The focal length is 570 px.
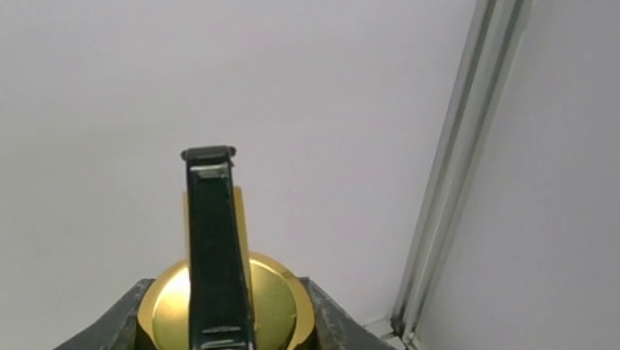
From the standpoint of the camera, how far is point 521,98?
0.54m

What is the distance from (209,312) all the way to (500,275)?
0.56 m

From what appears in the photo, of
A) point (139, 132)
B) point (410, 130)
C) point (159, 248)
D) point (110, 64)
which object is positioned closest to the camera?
point (110, 64)

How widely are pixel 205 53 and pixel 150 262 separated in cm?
20.4

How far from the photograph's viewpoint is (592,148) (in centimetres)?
48.4

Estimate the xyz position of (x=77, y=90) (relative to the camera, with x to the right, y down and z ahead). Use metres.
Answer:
(-0.164, -0.060, 0.388)

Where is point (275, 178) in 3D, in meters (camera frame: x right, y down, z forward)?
(-0.034, 0.004, 0.530)

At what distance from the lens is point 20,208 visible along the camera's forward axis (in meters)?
0.41

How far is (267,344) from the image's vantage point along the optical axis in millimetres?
108

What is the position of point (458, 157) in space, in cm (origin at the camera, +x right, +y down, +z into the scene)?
(14.5, -1.6, 60.0)

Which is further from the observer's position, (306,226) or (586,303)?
(306,226)

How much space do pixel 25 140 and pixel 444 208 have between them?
43.3cm

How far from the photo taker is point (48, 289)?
1.545ft

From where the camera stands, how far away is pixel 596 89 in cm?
47.1

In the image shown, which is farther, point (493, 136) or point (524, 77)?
point (493, 136)

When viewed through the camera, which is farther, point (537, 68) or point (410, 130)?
point (410, 130)

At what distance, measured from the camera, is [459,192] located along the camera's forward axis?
0.63 metres

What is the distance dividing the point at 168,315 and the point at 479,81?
0.48 m

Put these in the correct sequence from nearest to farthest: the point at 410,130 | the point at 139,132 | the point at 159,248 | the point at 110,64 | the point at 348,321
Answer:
the point at 348,321
the point at 110,64
the point at 139,132
the point at 159,248
the point at 410,130

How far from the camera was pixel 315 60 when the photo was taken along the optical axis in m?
0.47

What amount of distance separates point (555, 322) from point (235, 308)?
524 millimetres

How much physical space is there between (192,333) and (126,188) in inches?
14.79

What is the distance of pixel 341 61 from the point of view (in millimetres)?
488
